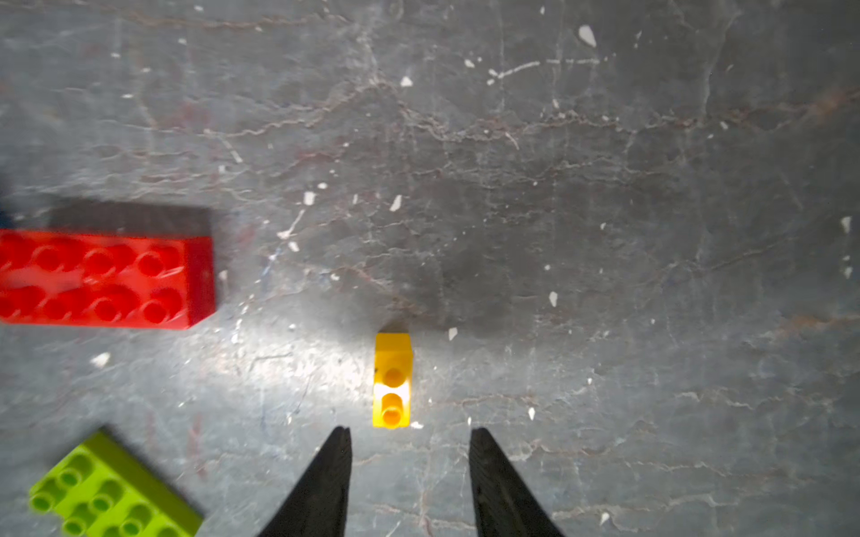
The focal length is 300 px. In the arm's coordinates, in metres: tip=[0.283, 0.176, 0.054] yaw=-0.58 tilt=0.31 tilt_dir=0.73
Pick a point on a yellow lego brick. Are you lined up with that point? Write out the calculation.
Yellow lego brick: pixel (392, 373)
Going straight down, the gripper lands at: (412, 394)
Error right in the picture: about -0.008 m
Error up in the picture: about 0.008 m
Picture right, in the arm's axes = (cos(yaw), sin(yaw)) = (cos(-0.58), sin(-0.58)) = (0.836, -0.548)
Picture up, in the arm's axes = (-sin(yaw), cos(yaw)) = (0.548, 0.836)
Move = error right * picture right + error up * picture up = -0.008 * (0.836, -0.548) + 0.008 * (0.548, 0.836) = (-0.002, 0.011) m
Goal = tip + move = (0.283, 0.176) + (-0.002, 0.011) = (0.281, 0.187) m
Length of the move = sqrt((-0.002)^2 + 0.011^2) = 0.011 m
Lined up (within 0.02 m)? 0.011 < 0.02, so yes
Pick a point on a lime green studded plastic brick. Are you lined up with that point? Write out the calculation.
Lime green studded plastic brick: pixel (109, 498)
Going straight down, the gripper lands at: (412, 394)
Error right in the picture: about -0.129 m
Error up in the picture: about -0.048 m
Picture right, in the arm's axes = (cos(yaw), sin(yaw)) = (cos(-0.58), sin(-0.58)) = (0.836, -0.548)
Picture up, in the arm's axes = (-sin(yaw), cos(yaw)) = (0.548, 0.836)
Move = error right * picture right + error up * picture up = -0.129 * (0.836, -0.548) + (-0.048) * (0.548, 0.836) = (-0.134, 0.031) m
Goal = tip + move = (0.283, 0.176) + (-0.134, 0.031) = (0.149, 0.207) m
Length of the move = sqrt((-0.134)^2 + 0.031^2) = 0.138 m
Lined up (within 0.02 m)? 0.138 >= 0.02, so no
